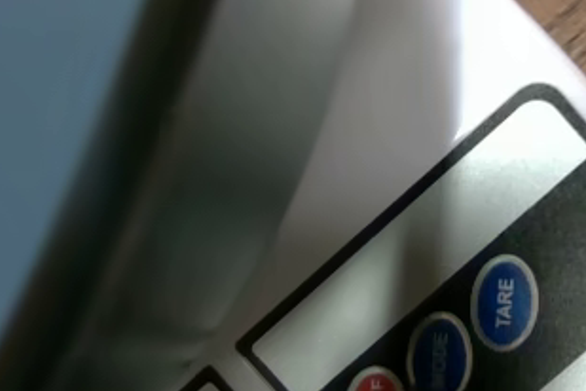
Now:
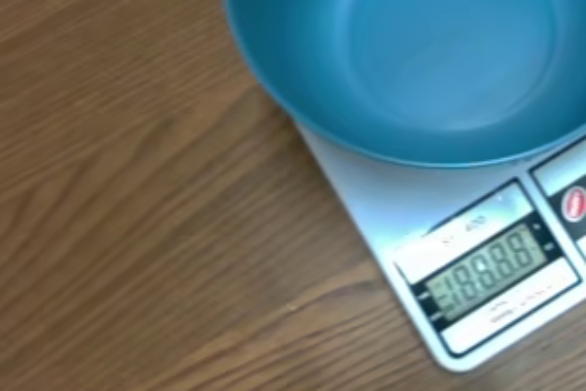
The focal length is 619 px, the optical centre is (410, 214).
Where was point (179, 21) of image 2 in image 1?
out of view
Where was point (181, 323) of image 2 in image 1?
out of view
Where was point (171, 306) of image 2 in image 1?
out of view
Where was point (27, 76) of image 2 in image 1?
out of view
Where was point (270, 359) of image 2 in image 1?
out of view
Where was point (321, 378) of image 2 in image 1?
out of view
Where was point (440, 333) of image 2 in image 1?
out of view
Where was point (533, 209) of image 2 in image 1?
out of view
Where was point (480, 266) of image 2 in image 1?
out of view
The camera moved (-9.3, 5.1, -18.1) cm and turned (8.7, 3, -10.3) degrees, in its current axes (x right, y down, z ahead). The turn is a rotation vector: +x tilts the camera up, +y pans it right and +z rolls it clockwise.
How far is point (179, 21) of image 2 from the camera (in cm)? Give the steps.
In image 1: out of view, so can't triangulate
Depth: about 33.5 cm
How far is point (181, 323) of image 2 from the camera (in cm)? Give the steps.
In image 1: out of view, so can't triangulate
Depth: about 29.9 cm
